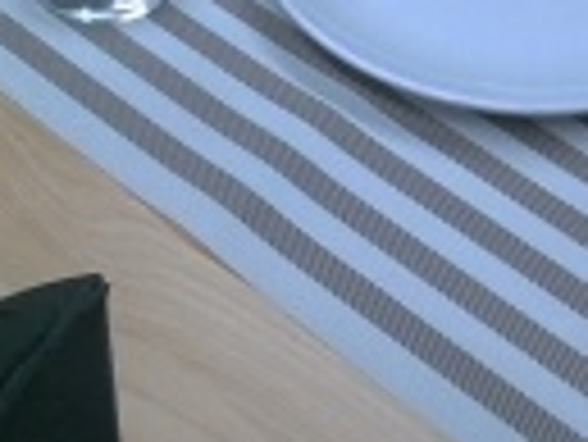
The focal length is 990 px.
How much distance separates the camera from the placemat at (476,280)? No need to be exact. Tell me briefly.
From the lens, the placemat at (476,280) is about 12in away.

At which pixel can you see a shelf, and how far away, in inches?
No shelf in view, so I can't say.

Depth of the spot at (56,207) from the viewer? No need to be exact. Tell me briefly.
The spot at (56,207) is at a depth of 13in.

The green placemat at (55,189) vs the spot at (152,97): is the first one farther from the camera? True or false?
I can't tell, because I don't see any green placemat.

